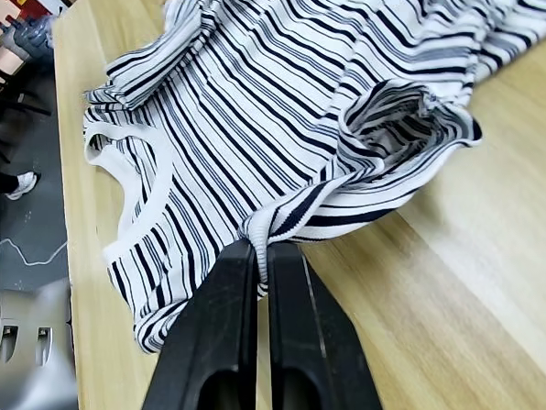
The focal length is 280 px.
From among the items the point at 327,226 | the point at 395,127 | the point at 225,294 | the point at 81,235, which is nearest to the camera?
the point at 225,294

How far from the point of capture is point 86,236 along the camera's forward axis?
0.829ft

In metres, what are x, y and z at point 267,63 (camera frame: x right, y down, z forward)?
(-0.004, -0.113, 0.234)

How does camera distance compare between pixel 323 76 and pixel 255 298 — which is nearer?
pixel 255 298

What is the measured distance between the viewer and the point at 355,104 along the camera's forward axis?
139 mm

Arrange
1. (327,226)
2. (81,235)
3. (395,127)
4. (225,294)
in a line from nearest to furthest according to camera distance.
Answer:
1. (225,294)
2. (327,226)
3. (395,127)
4. (81,235)

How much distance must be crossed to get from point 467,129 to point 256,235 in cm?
9.7

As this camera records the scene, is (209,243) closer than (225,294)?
No

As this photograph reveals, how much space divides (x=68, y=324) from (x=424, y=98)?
28.7 cm

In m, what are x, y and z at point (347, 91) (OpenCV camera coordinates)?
(0.047, -0.071, 0.182)

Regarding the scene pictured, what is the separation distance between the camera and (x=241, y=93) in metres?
0.23

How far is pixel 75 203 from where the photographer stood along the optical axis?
28.2 centimetres

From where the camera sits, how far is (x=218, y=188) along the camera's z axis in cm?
20.1

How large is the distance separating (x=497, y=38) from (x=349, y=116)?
95 millimetres

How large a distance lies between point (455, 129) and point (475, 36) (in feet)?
0.24

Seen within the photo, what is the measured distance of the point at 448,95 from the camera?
0.15 m

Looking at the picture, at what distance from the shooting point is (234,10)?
0.28 m

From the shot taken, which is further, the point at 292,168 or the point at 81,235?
the point at 81,235

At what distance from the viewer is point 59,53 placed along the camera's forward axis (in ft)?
1.59

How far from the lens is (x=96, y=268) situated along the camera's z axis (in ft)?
0.75

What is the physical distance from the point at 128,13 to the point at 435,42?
0.43 meters

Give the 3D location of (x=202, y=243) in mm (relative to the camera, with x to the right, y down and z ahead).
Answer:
(-47, 26, 184)
